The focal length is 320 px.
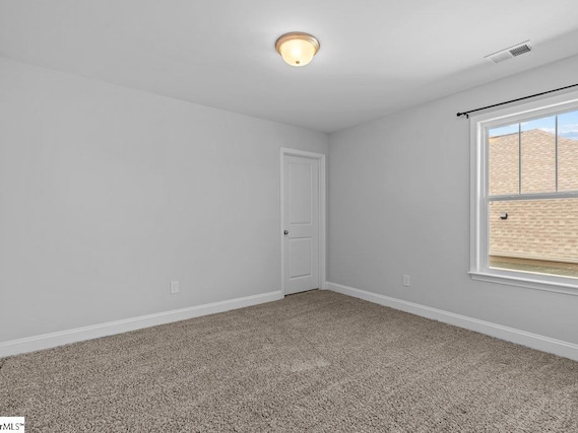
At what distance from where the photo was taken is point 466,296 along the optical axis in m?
3.21

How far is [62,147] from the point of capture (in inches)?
115

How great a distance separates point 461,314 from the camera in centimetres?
325

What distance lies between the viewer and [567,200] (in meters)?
2.59

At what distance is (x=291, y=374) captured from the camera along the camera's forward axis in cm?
230

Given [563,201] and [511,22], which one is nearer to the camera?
[511,22]

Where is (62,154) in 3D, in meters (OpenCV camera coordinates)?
(-2.03, -0.55, 2.92)

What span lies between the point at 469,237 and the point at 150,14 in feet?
10.9

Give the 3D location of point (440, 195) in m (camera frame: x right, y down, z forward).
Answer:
(1.68, -0.24, 3.45)

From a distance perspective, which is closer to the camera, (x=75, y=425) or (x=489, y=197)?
(x=75, y=425)

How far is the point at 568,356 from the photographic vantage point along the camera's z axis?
249cm

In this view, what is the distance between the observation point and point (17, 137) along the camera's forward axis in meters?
2.72

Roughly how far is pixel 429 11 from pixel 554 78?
1468mm

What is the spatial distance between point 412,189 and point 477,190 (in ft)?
2.45

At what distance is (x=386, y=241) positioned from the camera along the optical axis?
13.4ft

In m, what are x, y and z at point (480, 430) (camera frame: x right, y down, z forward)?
(1.04, 1.16, 1.68)

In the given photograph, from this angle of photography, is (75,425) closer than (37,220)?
Yes

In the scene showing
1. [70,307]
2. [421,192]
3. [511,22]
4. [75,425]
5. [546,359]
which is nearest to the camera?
[75,425]

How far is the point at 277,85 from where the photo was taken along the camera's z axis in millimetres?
3166

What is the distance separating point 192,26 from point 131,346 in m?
2.63

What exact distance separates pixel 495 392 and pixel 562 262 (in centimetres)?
138

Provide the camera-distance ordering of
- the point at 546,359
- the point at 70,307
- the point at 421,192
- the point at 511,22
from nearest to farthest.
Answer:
1. the point at 511,22
2. the point at 546,359
3. the point at 70,307
4. the point at 421,192

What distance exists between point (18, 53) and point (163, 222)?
1802 millimetres
